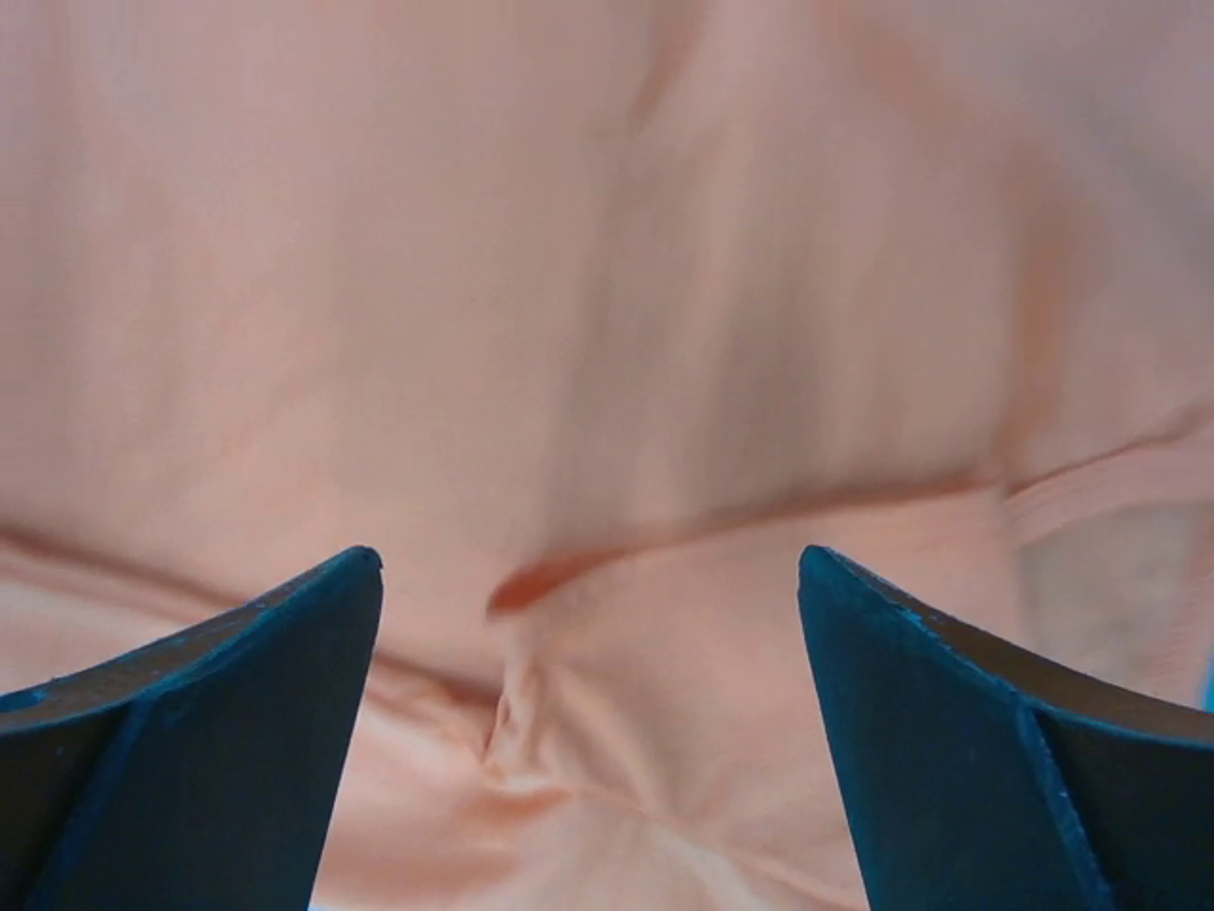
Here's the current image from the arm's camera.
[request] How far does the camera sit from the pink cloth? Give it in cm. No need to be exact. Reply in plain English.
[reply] About 22 centimetres.
